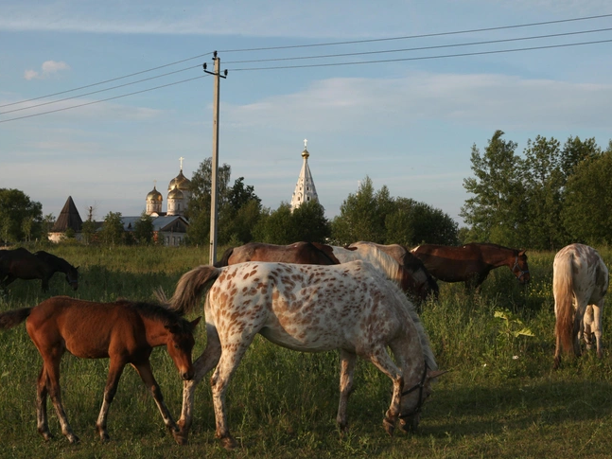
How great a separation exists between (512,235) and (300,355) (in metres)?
46.4

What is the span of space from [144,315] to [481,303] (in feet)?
25.8

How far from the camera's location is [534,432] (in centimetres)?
591

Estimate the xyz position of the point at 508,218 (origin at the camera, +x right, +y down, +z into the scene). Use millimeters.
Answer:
(18192, -1018, 54896)

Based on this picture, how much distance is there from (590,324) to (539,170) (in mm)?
52149

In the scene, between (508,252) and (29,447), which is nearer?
(29,447)

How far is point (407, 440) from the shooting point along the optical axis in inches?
222

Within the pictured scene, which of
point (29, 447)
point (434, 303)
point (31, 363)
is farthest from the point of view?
point (434, 303)

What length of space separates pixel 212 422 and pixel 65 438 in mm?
1314

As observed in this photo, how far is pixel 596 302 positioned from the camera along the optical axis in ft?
30.2

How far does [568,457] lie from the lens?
17.2 feet

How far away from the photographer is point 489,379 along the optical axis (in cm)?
760

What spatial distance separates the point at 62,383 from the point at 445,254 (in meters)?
9.76

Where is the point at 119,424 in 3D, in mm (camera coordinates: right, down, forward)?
(-1727, 1806, 5668)

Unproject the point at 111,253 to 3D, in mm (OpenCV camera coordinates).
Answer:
(-8922, 1084, 28005)

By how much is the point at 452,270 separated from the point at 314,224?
46.6 m

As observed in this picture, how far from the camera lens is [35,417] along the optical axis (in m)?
5.86

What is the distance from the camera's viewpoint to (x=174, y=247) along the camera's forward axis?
30703 mm

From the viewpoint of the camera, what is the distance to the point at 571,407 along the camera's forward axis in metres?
6.70

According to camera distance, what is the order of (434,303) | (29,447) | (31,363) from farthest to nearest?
(434,303) → (31,363) → (29,447)

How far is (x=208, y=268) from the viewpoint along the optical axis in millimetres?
5811

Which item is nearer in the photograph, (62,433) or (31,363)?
(62,433)
